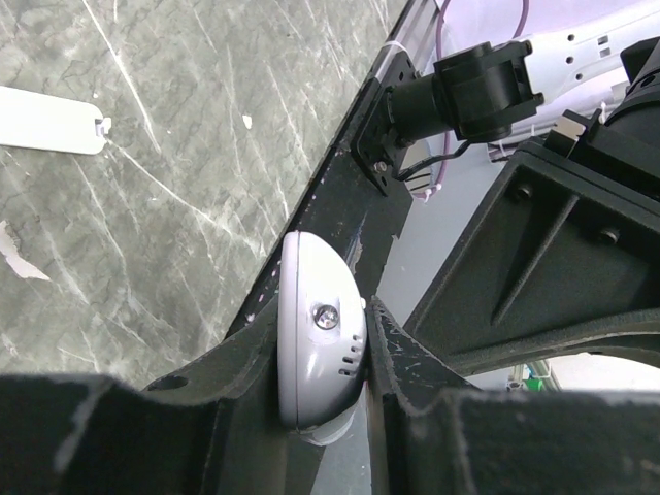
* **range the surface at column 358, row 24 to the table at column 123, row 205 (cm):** 35
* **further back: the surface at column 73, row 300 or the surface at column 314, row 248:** surface at column 73, row 300
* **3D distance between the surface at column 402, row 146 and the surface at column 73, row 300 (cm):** 36
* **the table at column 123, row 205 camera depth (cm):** 25
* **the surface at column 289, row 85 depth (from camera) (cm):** 37
